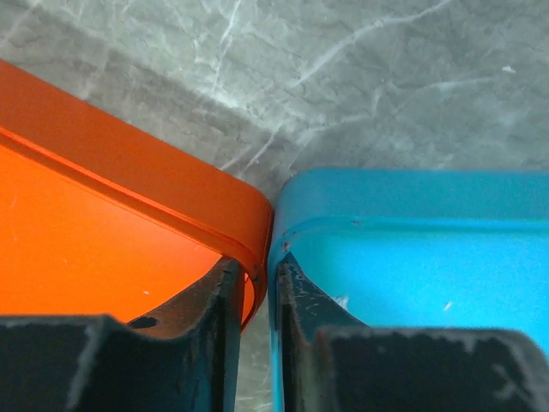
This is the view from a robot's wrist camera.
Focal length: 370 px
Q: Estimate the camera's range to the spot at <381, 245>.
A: 18.0 centimeters
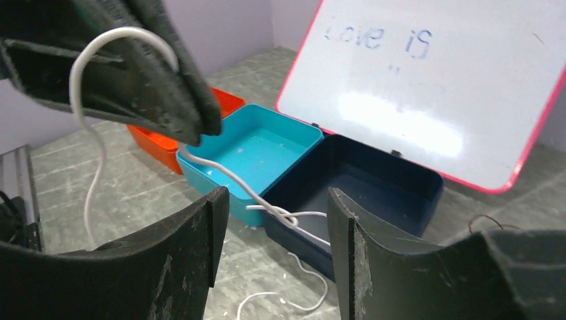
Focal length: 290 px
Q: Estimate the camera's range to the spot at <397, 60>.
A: 47.4 centimeters
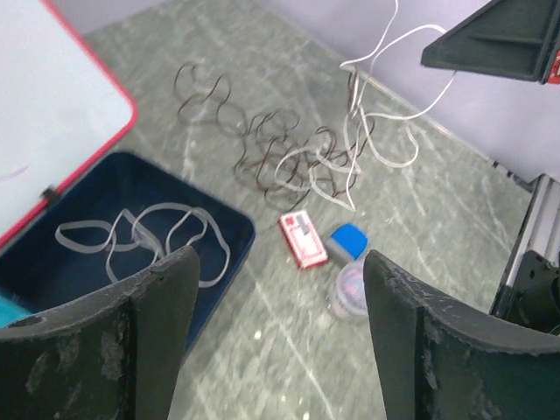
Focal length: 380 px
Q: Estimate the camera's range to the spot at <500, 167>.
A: 66.9 centimeters
